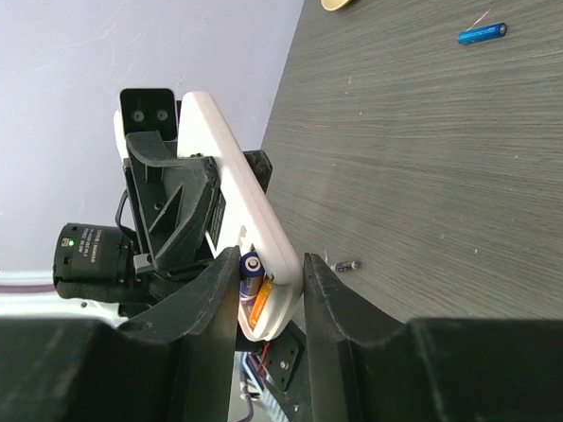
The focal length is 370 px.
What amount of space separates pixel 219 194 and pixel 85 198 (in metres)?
0.61

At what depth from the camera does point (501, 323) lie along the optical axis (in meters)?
0.04

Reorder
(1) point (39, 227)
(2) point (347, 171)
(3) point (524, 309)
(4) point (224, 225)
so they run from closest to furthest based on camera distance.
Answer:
(4) point (224, 225) < (3) point (524, 309) < (2) point (347, 171) < (1) point (39, 227)

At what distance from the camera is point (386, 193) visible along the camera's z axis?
0.39 m

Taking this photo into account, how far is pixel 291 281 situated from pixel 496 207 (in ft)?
0.80

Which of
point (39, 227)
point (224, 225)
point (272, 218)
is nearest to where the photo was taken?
point (272, 218)

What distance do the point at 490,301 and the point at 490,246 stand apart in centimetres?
4.1

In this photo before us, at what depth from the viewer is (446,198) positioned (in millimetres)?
327

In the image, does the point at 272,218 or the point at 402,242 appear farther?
the point at 402,242

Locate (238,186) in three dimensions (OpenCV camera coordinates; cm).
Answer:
(-1.8, -1.0, 15.6)

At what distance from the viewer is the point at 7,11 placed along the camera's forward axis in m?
0.58

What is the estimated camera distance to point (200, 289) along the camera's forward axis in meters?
0.10

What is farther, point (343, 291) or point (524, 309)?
point (524, 309)

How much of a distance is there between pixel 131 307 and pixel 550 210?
32.9 centimetres

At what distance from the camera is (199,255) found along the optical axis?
22.1cm

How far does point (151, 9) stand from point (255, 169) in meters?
0.63

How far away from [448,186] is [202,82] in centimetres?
53.9

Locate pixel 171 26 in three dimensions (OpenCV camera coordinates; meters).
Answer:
(-0.200, -0.335, 0.672)

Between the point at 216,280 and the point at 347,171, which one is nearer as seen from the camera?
the point at 216,280

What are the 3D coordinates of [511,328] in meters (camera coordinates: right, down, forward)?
(0.022, 0.011, 0.035)

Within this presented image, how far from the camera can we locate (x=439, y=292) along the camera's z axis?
0.31 metres

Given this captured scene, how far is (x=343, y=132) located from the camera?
0.49 m

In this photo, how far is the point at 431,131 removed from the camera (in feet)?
1.18
